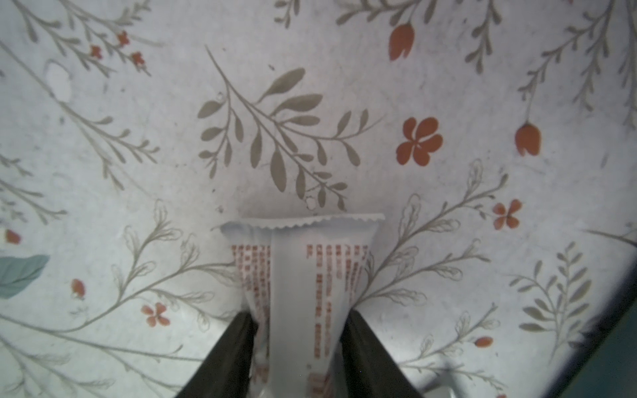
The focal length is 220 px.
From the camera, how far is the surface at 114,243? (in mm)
87
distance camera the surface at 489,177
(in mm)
81
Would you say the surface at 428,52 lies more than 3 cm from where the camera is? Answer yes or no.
yes
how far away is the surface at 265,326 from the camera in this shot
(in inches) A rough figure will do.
3
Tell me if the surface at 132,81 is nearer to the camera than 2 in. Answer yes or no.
no
